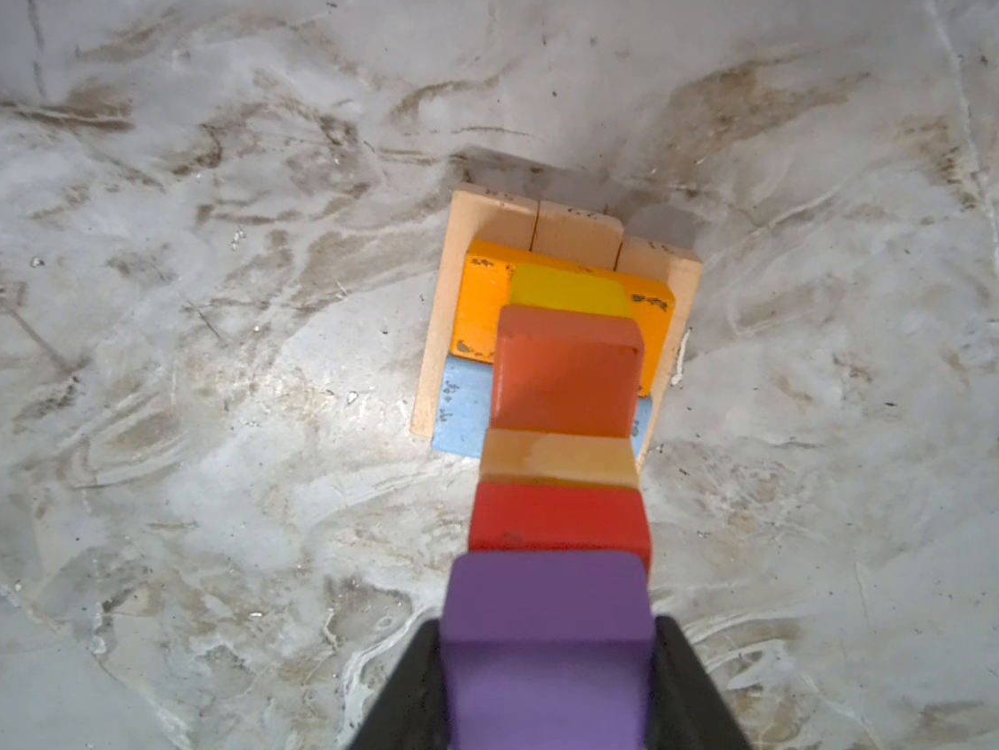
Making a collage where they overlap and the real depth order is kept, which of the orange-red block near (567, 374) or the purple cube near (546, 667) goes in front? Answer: The purple cube.
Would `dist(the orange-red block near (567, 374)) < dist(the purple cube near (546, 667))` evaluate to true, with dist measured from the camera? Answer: No.
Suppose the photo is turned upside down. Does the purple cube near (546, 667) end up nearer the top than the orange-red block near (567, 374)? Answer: Yes.
